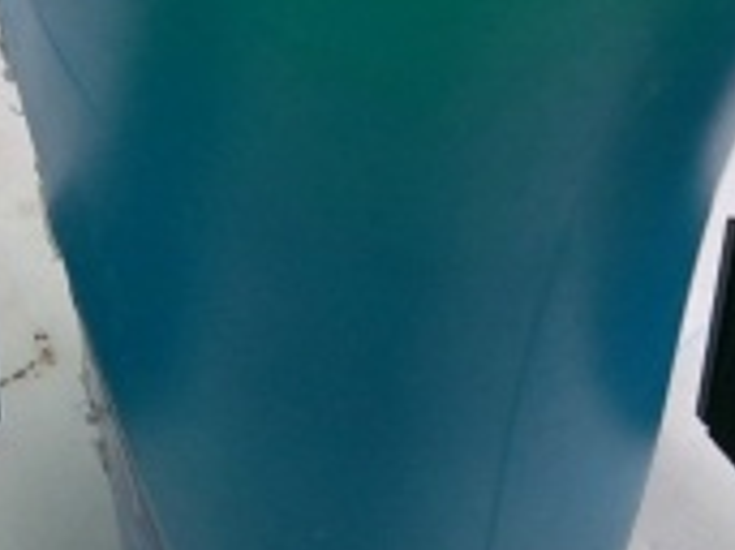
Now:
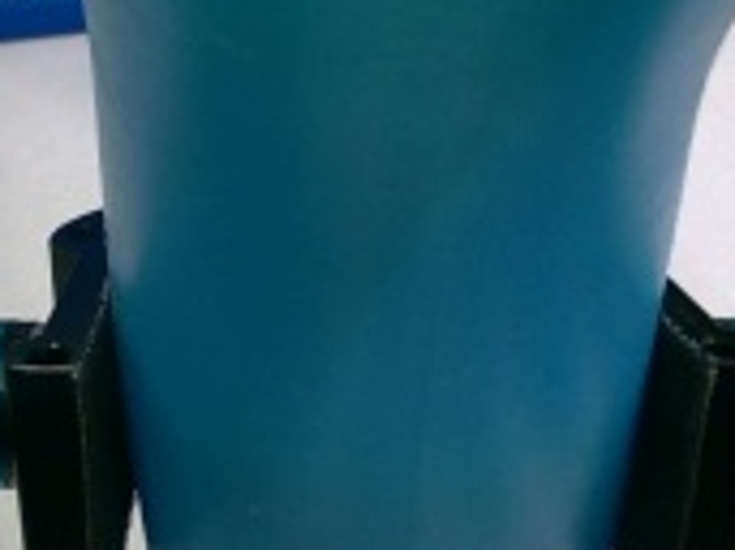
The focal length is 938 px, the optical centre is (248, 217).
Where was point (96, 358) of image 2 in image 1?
on the gripper
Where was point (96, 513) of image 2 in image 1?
on the gripper
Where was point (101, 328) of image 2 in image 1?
on the gripper
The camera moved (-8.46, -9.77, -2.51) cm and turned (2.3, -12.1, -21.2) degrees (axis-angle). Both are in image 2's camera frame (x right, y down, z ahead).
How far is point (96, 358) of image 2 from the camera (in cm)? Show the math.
Match in image 1: it moves with the camera, so can't triangulate
Estimated depth ≈ 7.8 cm
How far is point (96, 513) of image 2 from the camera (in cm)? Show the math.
Match in image 1: it moves with the camera, so can't triangulate
Estimated depth ≈ 7.8 cm
